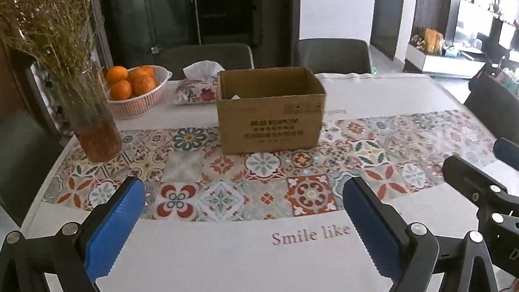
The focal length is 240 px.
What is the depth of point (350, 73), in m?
0.916
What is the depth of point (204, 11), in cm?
180.6
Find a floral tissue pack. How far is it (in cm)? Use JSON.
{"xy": [196, 87], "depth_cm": 74.4}
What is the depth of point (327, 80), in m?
0.865
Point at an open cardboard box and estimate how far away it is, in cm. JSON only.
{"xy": [270, 118], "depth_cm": 51.2}
